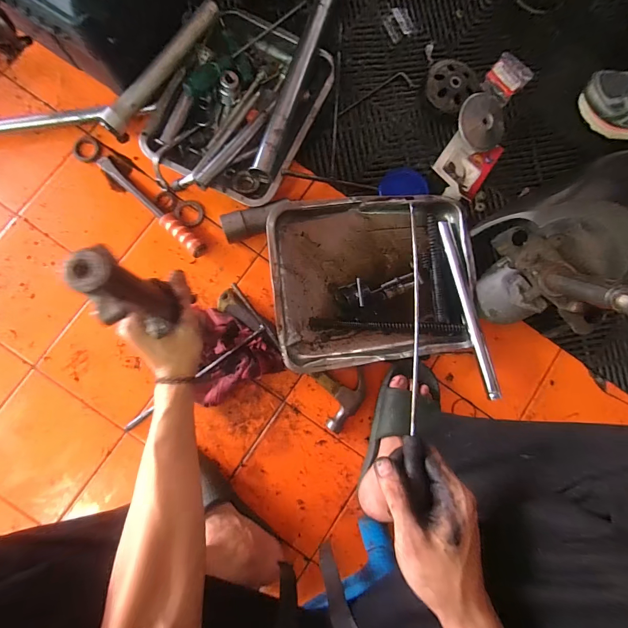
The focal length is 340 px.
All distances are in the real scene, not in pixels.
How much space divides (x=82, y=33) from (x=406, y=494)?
28.90 inches

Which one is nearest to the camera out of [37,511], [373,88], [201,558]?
[201,558]

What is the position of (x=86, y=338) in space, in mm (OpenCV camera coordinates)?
(-416, 44, 615)

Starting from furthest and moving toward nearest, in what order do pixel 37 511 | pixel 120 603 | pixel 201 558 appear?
pixel 37 511 → pixel 201 558 → pixel 120 603

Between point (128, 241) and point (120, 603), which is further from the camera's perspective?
point (128, 241)

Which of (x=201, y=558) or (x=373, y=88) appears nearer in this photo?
(x=201, y=558)

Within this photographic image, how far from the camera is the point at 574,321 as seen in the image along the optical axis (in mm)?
538

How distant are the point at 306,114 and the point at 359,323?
0.42 m

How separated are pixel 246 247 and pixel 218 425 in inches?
13.26

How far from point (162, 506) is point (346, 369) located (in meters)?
0.39

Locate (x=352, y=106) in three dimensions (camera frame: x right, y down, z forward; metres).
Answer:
(0.080, -0.433, 0.705)

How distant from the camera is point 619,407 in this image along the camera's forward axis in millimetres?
679

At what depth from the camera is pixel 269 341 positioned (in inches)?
23.92

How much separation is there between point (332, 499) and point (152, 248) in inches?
22.67

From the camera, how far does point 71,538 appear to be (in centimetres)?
33.2

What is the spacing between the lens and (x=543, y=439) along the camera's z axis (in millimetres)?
377

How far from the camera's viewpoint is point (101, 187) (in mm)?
642

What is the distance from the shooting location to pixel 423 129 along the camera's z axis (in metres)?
0.71

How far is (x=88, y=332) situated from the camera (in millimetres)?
614

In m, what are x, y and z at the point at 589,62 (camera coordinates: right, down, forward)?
(0.698, -0.638, 0.853)

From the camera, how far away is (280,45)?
0.68 metres

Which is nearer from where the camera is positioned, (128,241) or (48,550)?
(48,550)

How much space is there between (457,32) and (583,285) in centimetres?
68.2
